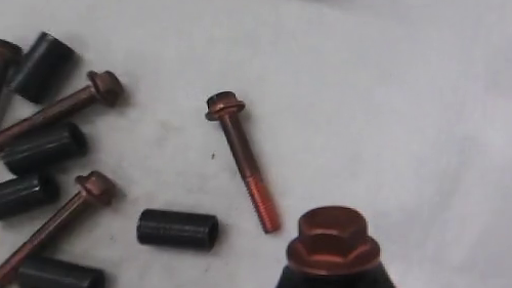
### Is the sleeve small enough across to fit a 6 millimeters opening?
no

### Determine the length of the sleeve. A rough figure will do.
36 millimeters

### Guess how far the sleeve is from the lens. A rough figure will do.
225 millimeters

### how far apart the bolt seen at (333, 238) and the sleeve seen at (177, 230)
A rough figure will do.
144 millimeters

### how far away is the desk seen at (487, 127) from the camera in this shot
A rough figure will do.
246 millimeters

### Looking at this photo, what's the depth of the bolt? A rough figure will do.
99 millimeters

